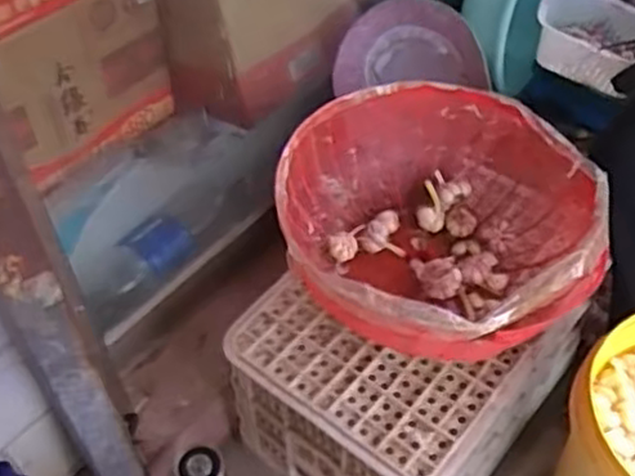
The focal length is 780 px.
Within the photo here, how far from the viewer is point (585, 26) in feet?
6.66

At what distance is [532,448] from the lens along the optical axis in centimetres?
141.2

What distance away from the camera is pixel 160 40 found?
154.8cm

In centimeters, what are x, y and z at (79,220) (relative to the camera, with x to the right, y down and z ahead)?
(-40.7, -3.0, 132.1)

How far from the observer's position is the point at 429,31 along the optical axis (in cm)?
151.7

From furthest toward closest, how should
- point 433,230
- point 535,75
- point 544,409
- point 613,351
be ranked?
point 535,75 → point 544,409 → point 433,230 → point 613,351

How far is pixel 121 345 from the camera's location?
1400 mm

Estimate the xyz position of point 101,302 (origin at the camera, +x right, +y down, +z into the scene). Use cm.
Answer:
(-39.1, 11.7, 140.0)

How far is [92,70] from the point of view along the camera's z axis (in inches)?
58.58

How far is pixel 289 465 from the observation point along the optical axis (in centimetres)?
130.2

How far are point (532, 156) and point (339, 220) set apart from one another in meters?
0.35

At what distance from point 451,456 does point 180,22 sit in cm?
94.4

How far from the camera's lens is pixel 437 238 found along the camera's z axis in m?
1.30

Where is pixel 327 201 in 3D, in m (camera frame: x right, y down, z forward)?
(0.017, -0.062, 1.317)

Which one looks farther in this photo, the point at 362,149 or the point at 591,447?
the point at 362,149

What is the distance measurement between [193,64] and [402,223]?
0.53m

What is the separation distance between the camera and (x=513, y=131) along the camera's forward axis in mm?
1318

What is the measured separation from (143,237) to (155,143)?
0.620 ft

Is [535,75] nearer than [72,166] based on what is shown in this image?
No

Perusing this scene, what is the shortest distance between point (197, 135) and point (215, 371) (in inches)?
18.28

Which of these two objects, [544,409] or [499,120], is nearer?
[499,120]

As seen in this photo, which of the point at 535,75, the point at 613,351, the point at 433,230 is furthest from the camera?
the point at 535,75

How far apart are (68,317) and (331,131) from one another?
612 millimetres
